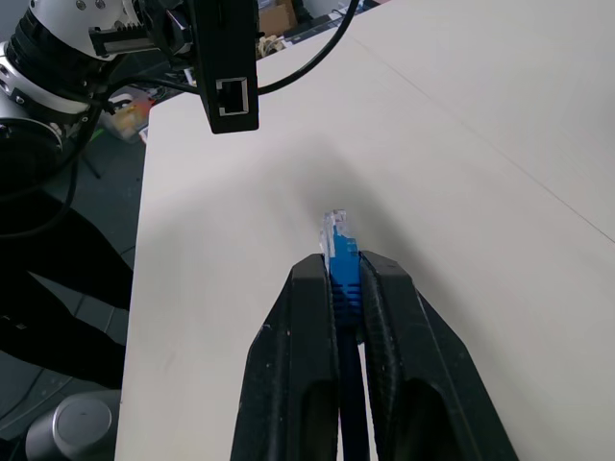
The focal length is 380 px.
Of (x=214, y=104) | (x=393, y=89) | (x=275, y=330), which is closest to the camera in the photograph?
(x=275, y=330)

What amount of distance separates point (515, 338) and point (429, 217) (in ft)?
0.383

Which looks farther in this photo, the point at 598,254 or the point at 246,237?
the point at 246,237

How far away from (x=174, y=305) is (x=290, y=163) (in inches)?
7.66

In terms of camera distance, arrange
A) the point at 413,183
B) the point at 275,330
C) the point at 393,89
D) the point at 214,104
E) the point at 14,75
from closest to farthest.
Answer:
the point at 275,330 → the point at 214,104 → the point at 14,75 → the point at 413,183 → the point at 393,89

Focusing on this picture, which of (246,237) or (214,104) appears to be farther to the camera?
(246,237)

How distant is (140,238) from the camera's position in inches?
16.56

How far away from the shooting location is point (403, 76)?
18.70 inches

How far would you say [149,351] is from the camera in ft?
1.023

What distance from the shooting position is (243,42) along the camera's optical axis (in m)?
0.139

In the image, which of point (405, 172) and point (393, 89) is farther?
point (393, 89)

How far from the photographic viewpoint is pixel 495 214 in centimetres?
29.7

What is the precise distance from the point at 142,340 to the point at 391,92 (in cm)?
38.2

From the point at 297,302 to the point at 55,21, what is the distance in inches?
10.32

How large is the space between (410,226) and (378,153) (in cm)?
10.8

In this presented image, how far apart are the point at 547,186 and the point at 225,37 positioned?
0.278 metres

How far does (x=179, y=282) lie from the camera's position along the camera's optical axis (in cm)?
35.5

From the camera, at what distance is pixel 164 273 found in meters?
0.370

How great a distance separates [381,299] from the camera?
0.071 meters

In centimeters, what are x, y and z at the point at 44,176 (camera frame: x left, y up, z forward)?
(20.3, 4.2, 29.5)

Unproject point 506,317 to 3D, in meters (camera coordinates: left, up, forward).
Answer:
(-0.132, -0.057, 0.244)

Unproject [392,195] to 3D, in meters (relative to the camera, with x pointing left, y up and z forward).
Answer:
(-0.082, 0.032, 0.346)

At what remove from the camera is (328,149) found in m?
0.421
